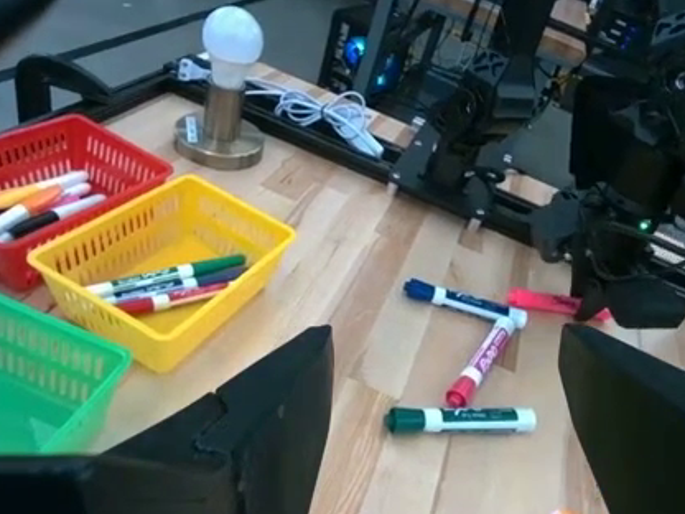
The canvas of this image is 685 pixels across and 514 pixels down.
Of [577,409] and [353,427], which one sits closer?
[577,409]

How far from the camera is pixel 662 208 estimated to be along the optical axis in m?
0.421

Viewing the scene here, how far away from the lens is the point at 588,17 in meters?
1.967

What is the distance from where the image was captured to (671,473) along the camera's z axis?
0.219 ft

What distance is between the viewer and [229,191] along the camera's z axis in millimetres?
564

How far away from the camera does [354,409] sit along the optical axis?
1.284ft

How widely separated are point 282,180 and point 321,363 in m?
0.525

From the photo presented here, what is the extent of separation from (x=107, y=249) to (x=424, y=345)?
26.0 centimetres

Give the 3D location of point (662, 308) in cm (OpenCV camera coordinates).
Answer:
(26.9, 4.4, 42.0)

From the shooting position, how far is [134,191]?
441 mm

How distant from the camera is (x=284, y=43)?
340.3 cm

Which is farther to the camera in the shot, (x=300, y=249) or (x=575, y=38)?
(x=575, y=38)

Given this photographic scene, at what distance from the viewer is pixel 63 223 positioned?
391mm

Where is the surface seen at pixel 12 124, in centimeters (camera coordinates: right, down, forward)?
(-118.8, -48.0, 206.9)

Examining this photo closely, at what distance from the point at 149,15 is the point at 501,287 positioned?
326.3 cm

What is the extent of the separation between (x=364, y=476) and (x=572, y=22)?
1972 millimetres

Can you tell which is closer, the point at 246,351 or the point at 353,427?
the point at 353,427
